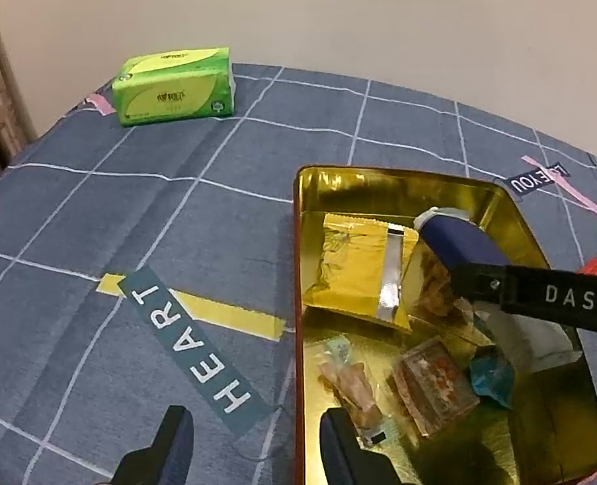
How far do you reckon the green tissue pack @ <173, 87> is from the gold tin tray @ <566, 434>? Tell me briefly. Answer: They're about 471 mm apart.
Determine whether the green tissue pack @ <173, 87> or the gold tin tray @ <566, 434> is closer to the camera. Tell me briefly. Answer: The gold tin tray is nearer the lens.
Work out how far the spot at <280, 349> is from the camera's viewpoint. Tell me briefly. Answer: That's 244 mm.
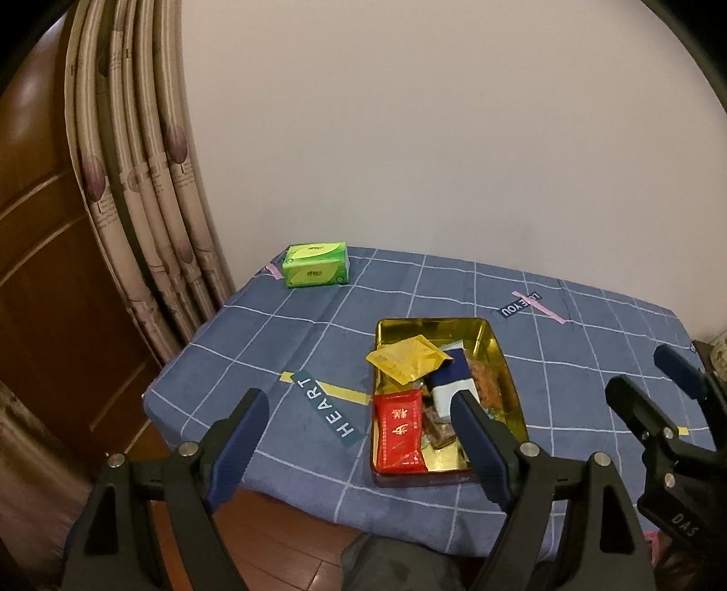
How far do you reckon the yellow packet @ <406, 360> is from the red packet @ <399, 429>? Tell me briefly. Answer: They're about 85 mm apart.
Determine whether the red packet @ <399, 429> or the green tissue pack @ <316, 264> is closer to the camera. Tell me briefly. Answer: The red packet is nearer the lens.
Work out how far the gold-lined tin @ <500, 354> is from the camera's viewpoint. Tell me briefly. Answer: That's 347 mm.
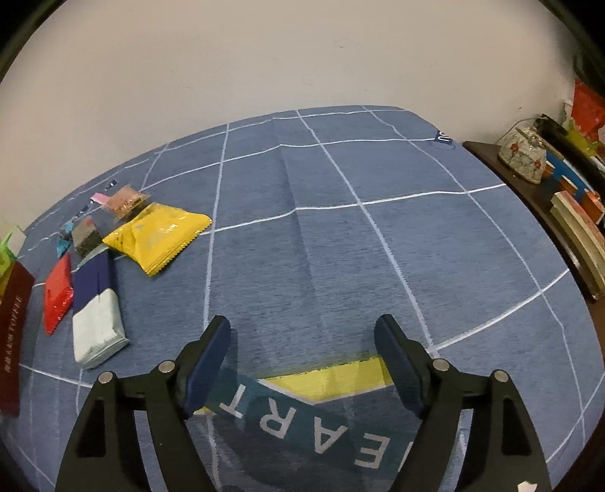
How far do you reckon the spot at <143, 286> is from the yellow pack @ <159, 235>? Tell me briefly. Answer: They're about 43 mm apart.
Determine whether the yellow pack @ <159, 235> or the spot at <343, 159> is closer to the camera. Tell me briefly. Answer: The yellow pack @ <159, 235> is nearer the lens.
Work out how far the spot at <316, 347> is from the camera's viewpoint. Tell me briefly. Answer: That's 116 mm.
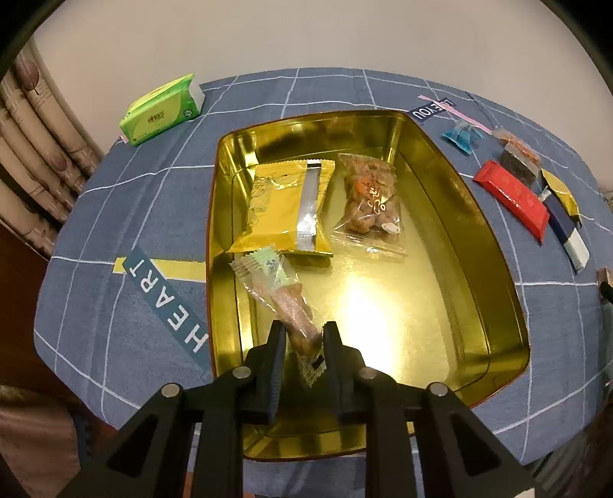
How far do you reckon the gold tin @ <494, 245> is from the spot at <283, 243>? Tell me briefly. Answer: They're about 141 mm apart.
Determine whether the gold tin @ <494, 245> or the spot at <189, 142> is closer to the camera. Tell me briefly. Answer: The gold tin @ <494, 245> is nearer the lens.
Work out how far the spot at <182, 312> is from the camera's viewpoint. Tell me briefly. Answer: That's 164 mm.
